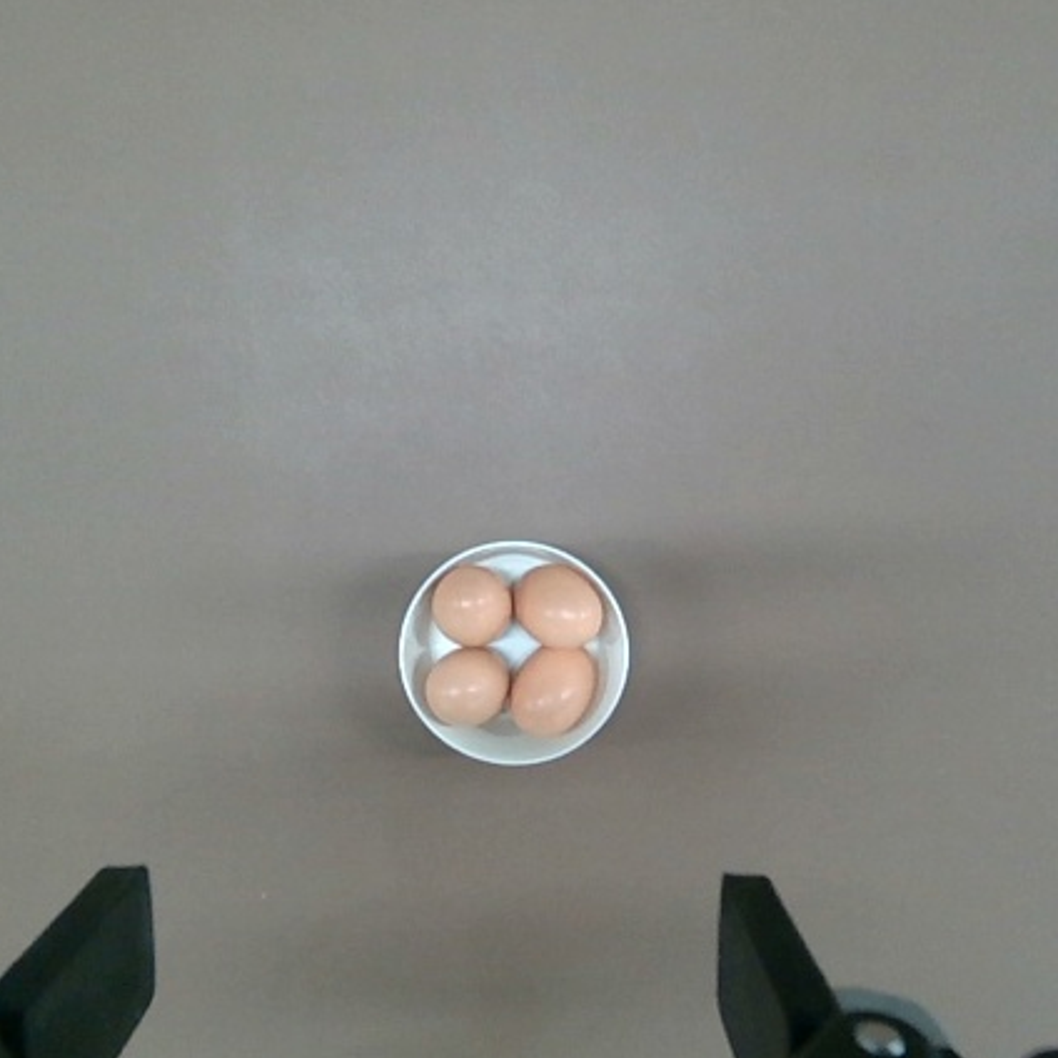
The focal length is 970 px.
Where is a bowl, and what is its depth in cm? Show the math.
Location: (497, 739)
Opposite edges: (400, 653), (630, 653)
Apparent size = 630 - 400 = 230 px
Actual size ≈ 12.2 cm
Depth = focal length × actual size / apparent size = 970 × 12.2 / 230 = 51.5 cm
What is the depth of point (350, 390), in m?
0.533
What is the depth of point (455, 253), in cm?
52.4
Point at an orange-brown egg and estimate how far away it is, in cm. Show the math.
Location: (465, 687)
Opposite edges: (425, 687), (507, 687)
Apparent size = 507 - 425 = 82 px
Actual size ≈ 4.3 cm
Depth = focal length × actual size / apparent size = 970 × 4.3 / 82 = 50.9 cm
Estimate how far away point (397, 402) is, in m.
0.534
